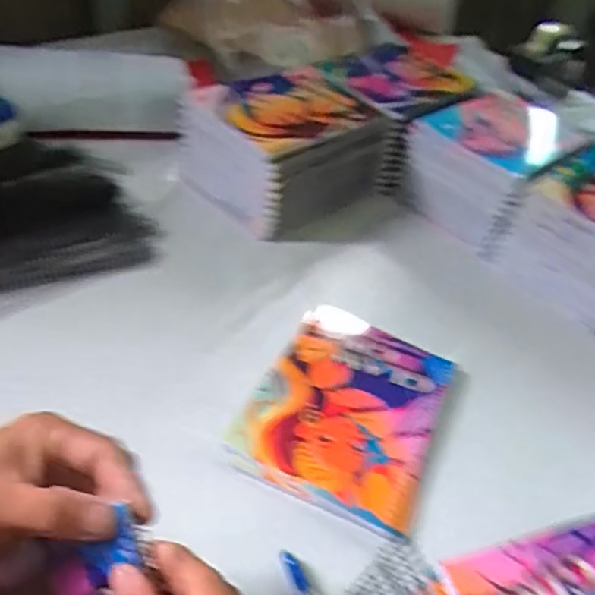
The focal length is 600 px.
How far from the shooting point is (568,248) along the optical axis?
0.65m

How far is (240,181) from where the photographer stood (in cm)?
65.6

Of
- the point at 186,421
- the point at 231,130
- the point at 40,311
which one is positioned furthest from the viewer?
the point at 231,130

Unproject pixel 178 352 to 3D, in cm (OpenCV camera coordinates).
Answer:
(-10.9, 5.0, 55.1)

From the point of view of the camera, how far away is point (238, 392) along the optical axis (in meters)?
0.52

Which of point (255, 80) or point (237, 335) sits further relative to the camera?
point (255, 80)

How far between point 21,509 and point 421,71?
79.1 centimetres

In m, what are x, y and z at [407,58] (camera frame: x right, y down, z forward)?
(0.155, -0.338, 0.852)

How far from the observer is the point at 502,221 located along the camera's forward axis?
2.318 ft

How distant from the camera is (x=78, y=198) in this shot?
0.66 meters

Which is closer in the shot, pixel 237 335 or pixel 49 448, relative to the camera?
pixel 49 448

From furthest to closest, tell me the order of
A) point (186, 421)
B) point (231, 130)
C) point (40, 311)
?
point (231, 130)
point (40, 311)
point (186, 421)

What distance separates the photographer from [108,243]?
2.120 ft

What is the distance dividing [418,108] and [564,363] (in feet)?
1.19

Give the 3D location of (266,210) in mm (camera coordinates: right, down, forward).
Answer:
(-35, -96, 666)

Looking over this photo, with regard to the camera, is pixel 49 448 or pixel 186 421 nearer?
pixel 49 448

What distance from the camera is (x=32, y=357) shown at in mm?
531

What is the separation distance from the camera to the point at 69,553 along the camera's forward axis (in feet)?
0.92

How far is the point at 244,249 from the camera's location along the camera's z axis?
67.7 cm

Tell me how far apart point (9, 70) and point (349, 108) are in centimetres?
45.7

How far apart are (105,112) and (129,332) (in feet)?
1.29

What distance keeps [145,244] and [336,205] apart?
0.23m

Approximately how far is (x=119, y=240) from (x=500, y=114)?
0.53 m
